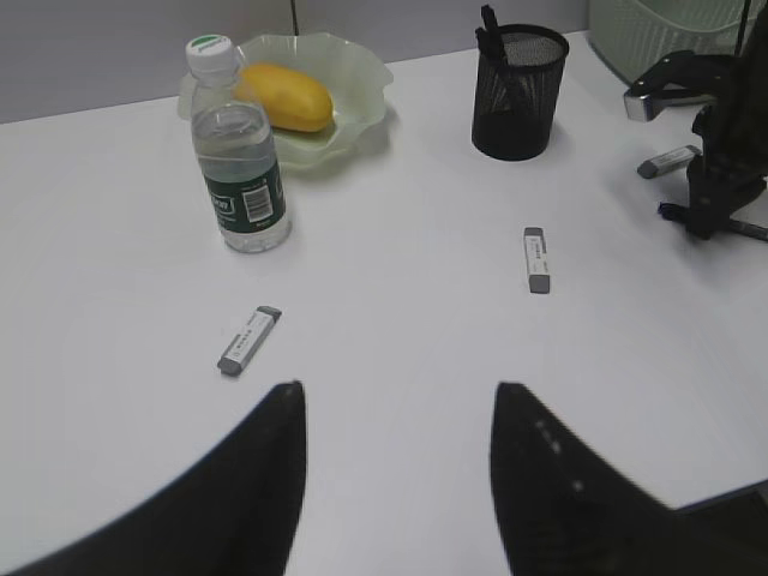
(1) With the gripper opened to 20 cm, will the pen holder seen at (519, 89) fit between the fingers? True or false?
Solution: true
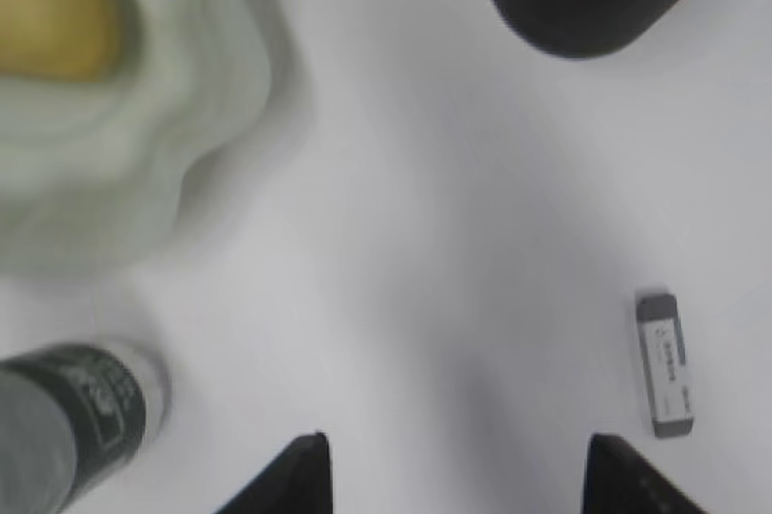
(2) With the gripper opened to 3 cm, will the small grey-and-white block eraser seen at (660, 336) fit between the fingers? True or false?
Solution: true
